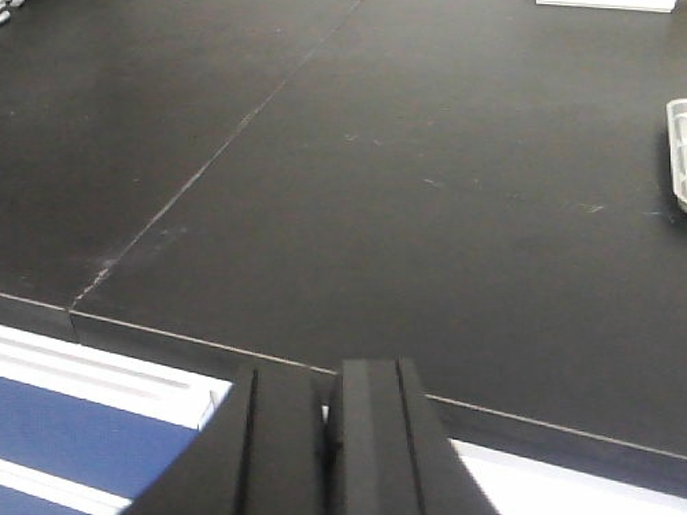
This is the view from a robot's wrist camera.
**Question:** At what distance from the camera does the spot at (78, 466) appear?
**Answer:** 19.7 inches

**Question:** How far away from the viewer does the spot at (195, 192) sit?
**Answer:** 16.5 inches

**Question:** What's the depth of the spot at (569, 132) in this frame?
**Answer:** 18.4 inches

**Question:** Looking at this photo, what's the depth of the spot at (606, 232)?
**Answer:** 14.8 inches

**Question:** Which is farther away in this picture, the spot at (679, 460) or the spot at (225, 489)?
**Answer:** the spot at (679, 460)

**Question:** Give me the depth of the spot at (438, 186).
**Answer:** 16.4 inches

